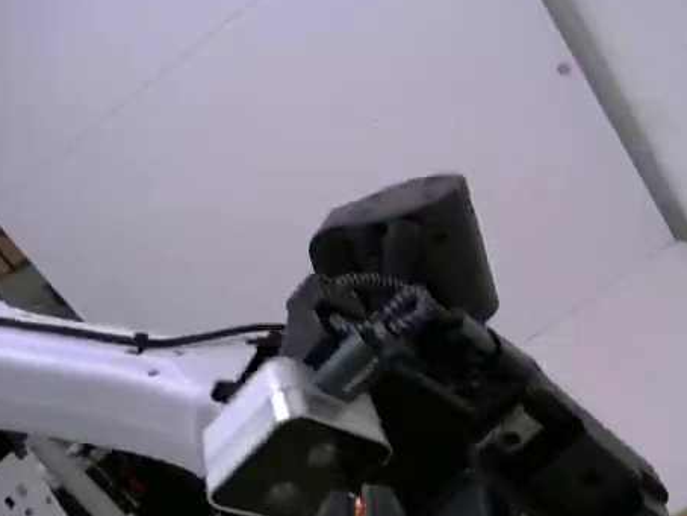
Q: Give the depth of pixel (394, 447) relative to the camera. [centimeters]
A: It's about 18.7 cm away.
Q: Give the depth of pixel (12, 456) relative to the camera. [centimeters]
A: It's about 37.5 cm away.
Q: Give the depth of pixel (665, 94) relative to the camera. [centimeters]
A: It's about 72.5 cm away.
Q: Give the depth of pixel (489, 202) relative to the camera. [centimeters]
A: It's about 83.4 cm away.
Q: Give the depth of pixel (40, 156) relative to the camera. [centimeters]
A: It's about 79.6 cm away.
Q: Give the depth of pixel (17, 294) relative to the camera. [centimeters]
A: It's about 168.7 cm away.
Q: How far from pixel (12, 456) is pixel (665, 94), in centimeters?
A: Approximately 77.0 cm.
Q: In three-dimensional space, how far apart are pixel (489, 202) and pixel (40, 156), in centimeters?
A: Just about 60.6 cm.
